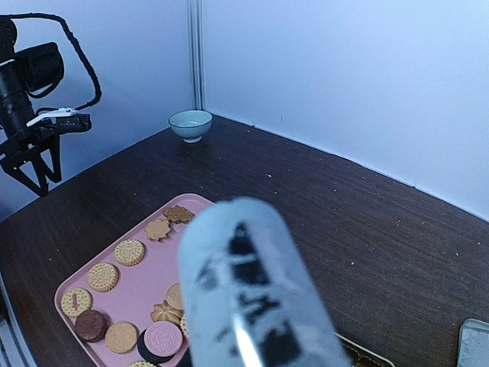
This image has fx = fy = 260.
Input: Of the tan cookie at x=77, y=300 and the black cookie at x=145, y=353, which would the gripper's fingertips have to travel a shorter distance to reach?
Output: The black cookie
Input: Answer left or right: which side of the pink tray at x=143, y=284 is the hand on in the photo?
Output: Right
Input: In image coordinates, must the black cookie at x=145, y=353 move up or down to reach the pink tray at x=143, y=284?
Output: Up
